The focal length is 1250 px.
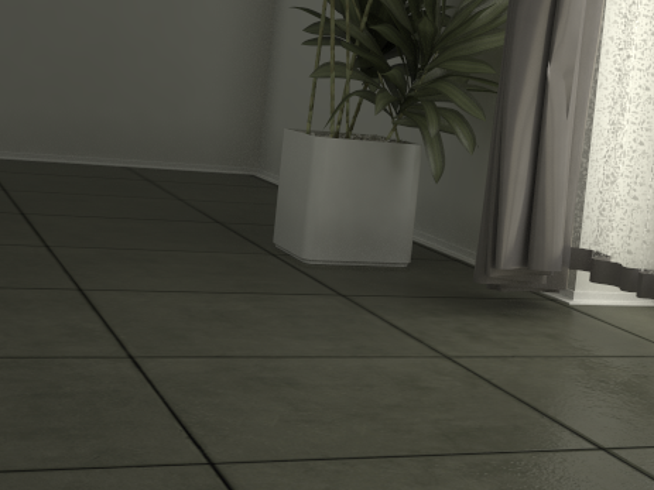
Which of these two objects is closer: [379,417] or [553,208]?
[379,417]

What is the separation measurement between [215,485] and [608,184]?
1.58 meters

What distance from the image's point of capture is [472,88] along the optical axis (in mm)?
3560

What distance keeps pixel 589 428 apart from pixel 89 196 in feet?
9.32

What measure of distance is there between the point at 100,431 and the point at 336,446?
0.33 meters

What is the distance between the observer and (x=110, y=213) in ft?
13.6

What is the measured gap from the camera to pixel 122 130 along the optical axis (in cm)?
580

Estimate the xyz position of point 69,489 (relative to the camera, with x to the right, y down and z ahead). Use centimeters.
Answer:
(-31, 30, 160)

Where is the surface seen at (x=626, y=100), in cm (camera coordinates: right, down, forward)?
(71, -34, 289)

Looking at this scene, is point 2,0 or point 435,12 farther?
point 2,0

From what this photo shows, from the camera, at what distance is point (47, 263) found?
3147mm

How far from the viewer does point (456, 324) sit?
2.83 meters

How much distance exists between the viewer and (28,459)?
66.9 inches

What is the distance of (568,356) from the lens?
2.58 meters

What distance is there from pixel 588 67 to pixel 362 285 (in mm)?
799

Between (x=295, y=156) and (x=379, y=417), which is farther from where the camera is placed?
(x=295, y=156)

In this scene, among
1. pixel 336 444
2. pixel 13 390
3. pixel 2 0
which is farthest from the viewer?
pixel 2 0

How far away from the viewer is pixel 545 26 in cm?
289

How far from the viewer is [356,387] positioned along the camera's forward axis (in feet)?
7.21

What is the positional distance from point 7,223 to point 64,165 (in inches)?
73.8

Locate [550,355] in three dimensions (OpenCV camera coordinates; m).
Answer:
(0.46, 0.23, 2.58)

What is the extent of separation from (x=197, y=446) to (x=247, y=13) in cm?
432

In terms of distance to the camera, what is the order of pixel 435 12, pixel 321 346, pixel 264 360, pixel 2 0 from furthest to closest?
pixel 2 0 → pixel 435 12 → pixel 321 346 → pixel 264 360
